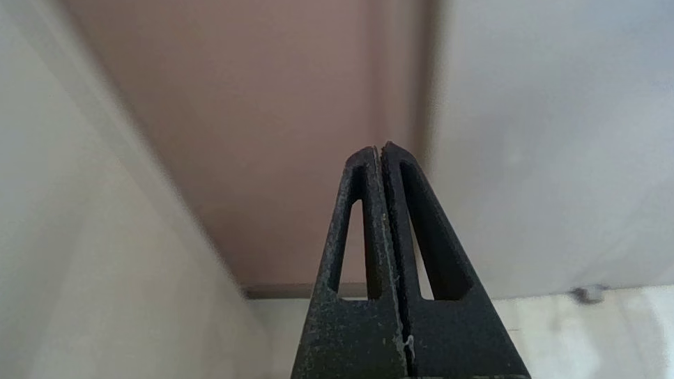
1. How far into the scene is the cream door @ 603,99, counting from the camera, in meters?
0.445 meters
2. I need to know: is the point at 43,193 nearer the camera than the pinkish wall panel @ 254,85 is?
Yes
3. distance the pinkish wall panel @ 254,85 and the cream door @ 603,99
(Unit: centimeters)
35.1 centimeters
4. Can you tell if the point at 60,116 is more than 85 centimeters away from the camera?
No
